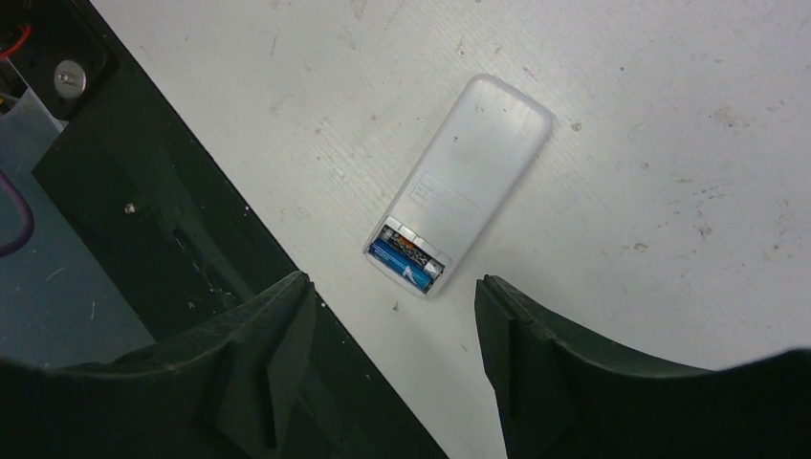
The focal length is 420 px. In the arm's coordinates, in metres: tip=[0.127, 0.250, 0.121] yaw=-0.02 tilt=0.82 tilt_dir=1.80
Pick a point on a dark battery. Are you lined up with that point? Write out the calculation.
Dark battery: at (418, 251)
Going straight down, the gripper lands at: (439, 246)
Offset right in the picture ≈ -0.014 m
Offset up in the picture ≈ -0.003 m
Picture right, in the arm's axes = (cos(yaw), sin(yaw)) = (cos(-0.02), sin(-0.02)) = (1.000, -0.020)
Picture up, in the arm's axes = (-sin(yaw), cos(yaw)) = (0.020, 1.000)
Move = offset right × picture right + offset up × picture up = -0.014 × (1.000, -0.020) + (-0.003) × (0.020, 1.000) = (-0.014, -0.003) m
Target = tip + move = (0.127, 0.250) + (-0.014, -0.003) = (0.113, 0.247) m
Distance to move = √((-0.014)² + (-0.003)²) = 0.014 m
Lined up (within 0.02 m)? 0.014 < 0.02, so yes
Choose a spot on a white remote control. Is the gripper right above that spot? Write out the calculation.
White remote control: at (473, 162)
Going straight down, the gripper lands at: (439, 246)
Offset right in the picture ≈ 0.019 m
Offset up in the picture ≈ 0.049 m
Picture right, in the arm's axes = (cos(yaw), sin(yaw)) = (cos(-0.02), sin(-0.02)) = (1.000, -0.020)
Picture up, in the arm's axes = (-sin(yaw), cos(yaw)) = (0.020, 1.000)
Move = offset right × picture right + offset up × picture up = 0.019 × (1.000, -0.020) + 0.049 × (0.020, 1.000) = (0.020, 0.049) m
Target = tip + move = (0.127, 0.250) + (0.020, 0.049) = (0.147, 0.299) m
Distance to move = √(0.020² + 0.049²) = 0.053 m
Lined up (within 0.02 m)? 0.053 ≥ 0.02, so no
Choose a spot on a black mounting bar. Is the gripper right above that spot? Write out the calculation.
Black mounting bar: at (182, 238)
Going straight down, the gripper lands at: (439, 246)
Offset right in the picture ≈ -0.195 m
Offset up in the picture ≈ -0.003 m
Picture right, in the arm's axes = (cos(yaw), sin(yaw)) = (cos(-0.02), sin(-0.02)) = (1.000, -0.020)
Picture up, in the arm's axes = (-sin(yaw), cos(yaw)) = (0.020, 1.000)
Move = offset right × picture right + offset up × picture up = -0.195 × (1.000, -0.020) + (-0.003) × (0.020, 1.000) = (-0.195, 0.001) m
Target = tip + move = (0.127, 0.250) + (-0.195, 0.001) = (-0.068, 0.251) m
Distance to move = √((-0.195)² + 0.001²) = 0.195 m
Lined up (within 0.02 m)? 0.195 ≥ 0.02, so no
